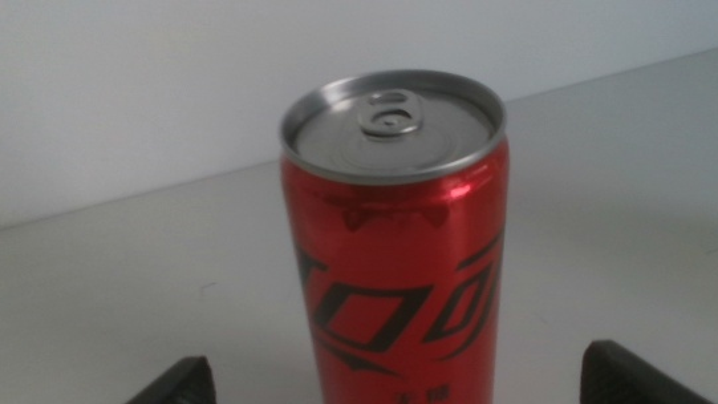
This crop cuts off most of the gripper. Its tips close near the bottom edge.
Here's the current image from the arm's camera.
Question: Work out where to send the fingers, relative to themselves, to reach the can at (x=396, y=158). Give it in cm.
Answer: The fingertips need to go 0.0 cm to the left, 3.6 cm up and 4.9 cm forward.

